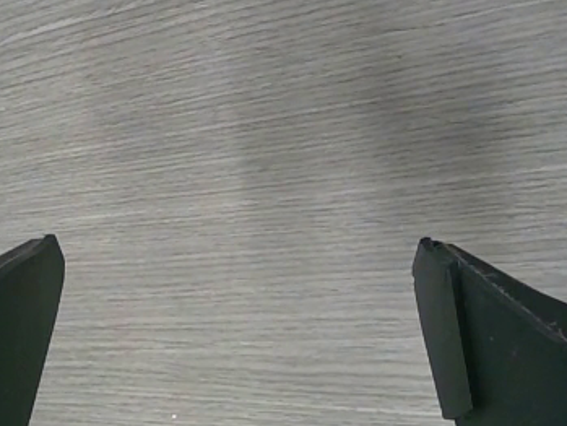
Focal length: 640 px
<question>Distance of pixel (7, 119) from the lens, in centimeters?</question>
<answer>27.9 cm.</answer>
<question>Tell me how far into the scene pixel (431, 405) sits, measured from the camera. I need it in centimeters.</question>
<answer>24.0 cm.</answer>
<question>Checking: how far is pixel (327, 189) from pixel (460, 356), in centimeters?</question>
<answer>11.5 cm.</answer>
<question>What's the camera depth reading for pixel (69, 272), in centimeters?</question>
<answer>28.5 cm.</answer>
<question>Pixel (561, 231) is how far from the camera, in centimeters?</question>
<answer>21.2 cm.</answer>
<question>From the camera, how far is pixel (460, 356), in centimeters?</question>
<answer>12.8 cm.</answer>
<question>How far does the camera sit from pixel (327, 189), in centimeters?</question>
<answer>23.6 cm.</answer>
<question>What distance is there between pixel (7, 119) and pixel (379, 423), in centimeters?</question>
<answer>20.4 cm.</answer>
